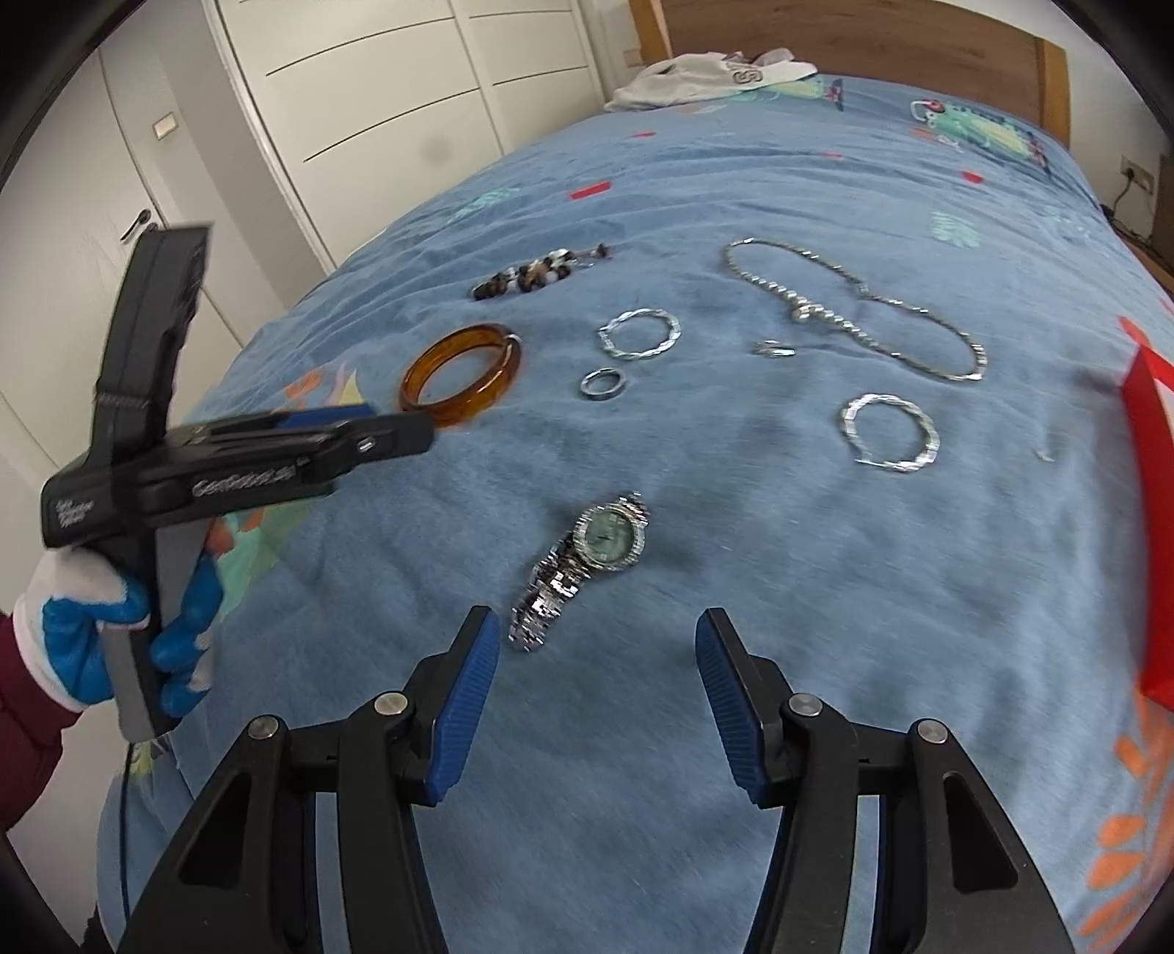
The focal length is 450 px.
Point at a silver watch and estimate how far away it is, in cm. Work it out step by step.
Pixel: (582, 561)
Endpoints: (510, 625), (644, 506)
Apparent size = √((644 - 510)² + (625 - 506)²) = 179 px
Real size ≈ 6.3 cm
Distance from the camera = focal length × real size / apparent size = 450 × 6.3 / 179 = 15.8 cm
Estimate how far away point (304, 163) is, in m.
0.685
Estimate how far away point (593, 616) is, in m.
0.145
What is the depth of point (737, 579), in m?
0.136
